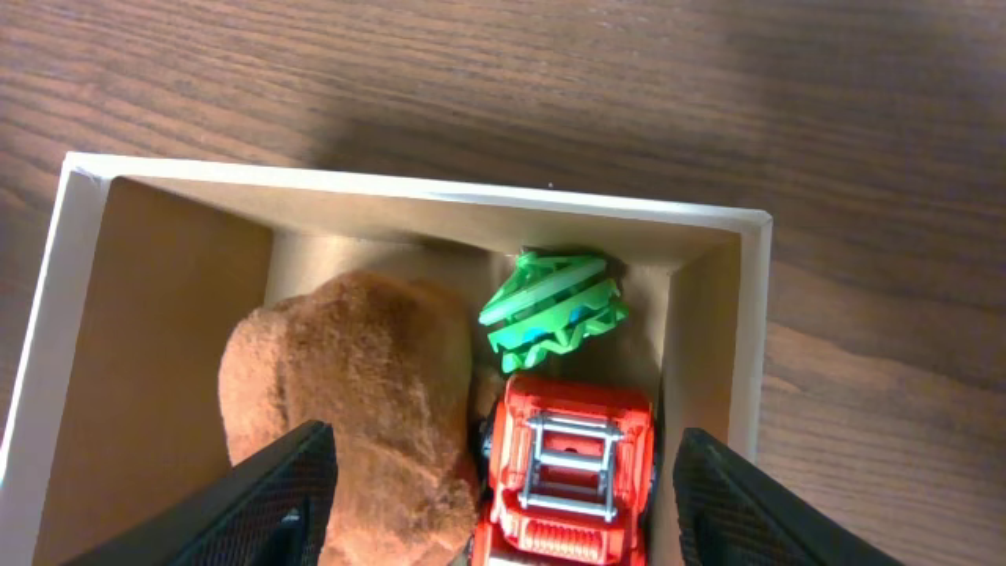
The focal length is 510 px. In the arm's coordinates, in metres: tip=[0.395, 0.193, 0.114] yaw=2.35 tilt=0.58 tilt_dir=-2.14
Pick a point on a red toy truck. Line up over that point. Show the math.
Red toy truck: pixel (571, 430)
Where the gripper would land: (527, 423)
Error right in the picture ≈ 0.013 m
Error up in the picture ≈ -0.002 m
Picture right, in the arm's axes = (cos(yaw), sin(yaw)) = (cos(2.35), sin(2.35)) = (-0.703, 0.711)
Picture up, in the arm's axes = (-sin(yaw), cos(yaw)) = (-0.711, -0.703)
Move = error right * picture right + error up * picture up = 0.013 * (-0.703, 0.711) + (-0.002) * (-0.711, -0.703) = (-0.008, 0.011) m
New position = tip + move = (0.395, 0.193) + (-0.008, 0.011) = (0.387, 0.204) m
Length of the move = sqrt((-0.008)^2 + 0.011^2) = 0.014 m
Lined up to begin with (within 0.02 m)? 0.014 < 0.02, so yes
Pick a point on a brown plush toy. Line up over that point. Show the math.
Brown plush toy: pixel (351, 356)
Where the gripper would land: (527, 423)
Error right in the picture ≈ -0.048 m
Error up in the picture ≈ 0.020 m
Picture right, in the arm's axes = (cos(yaw), sin(yaw)) = (cos(2.35), sin(2.35)) = (-0.703, 0.711)
Picture up, in the arm's axes = (-sin(yaw), cos(yaw)) = (-0.711, -0.703)
Move = error right * picture right + error up * picture up = -0.048 * (-0.703, 0.711) + 0.020 * (-0.711, -0.703) = (0.020, -0.048) m
New position = tip + move = (0.395, 0.193) + (0.020, -0.048) = (0.415, 0.145) m
Length of the move = sqrt(0.020^2 + (-0.048)^2) = 0.052 m
Lined up to begin with (within 0.02 m)? 0.052 >= 0.02, so no
